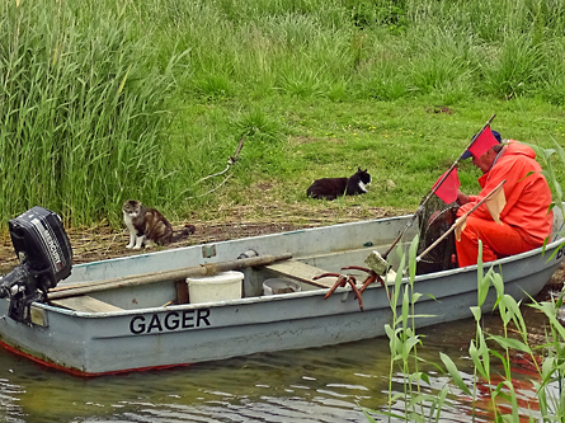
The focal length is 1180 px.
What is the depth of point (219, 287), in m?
7.078
